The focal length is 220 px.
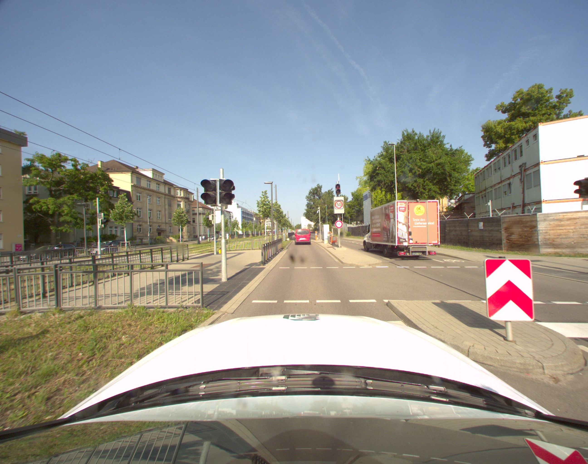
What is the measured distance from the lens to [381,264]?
966cm

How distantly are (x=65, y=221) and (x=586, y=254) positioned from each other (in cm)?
5193

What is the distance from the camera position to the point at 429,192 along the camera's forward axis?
97.0 ft

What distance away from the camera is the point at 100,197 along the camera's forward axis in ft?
112

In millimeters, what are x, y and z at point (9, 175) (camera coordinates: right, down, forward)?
(-35790, -6808, 27244)

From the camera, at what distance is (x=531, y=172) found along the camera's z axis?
57.0 feet

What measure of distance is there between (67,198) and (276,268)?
3784cm

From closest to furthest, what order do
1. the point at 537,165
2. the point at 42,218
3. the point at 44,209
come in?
the point at 537,165, the point at 44,209, the point at 42,218

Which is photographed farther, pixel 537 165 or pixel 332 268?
pixel 537 165

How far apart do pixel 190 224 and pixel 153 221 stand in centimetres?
1930

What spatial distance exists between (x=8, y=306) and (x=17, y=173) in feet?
128

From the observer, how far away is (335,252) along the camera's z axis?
46.4ft

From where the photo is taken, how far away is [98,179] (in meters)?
35.6

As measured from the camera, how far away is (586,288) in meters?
5.58

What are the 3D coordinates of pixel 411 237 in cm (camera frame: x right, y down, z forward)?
(549, 30, 1065)

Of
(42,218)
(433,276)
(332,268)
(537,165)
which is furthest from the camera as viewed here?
(42,218)

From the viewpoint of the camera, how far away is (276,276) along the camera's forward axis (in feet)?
24.3

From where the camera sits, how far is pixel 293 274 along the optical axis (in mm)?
7855

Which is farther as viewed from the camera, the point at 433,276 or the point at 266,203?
the point at 266,203

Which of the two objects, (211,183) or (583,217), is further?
(583,217)

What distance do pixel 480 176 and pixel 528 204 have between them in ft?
47.1

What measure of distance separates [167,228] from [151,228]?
6220mm

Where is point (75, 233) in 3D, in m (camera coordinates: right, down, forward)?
(-36.84, 0.37, 36.38)
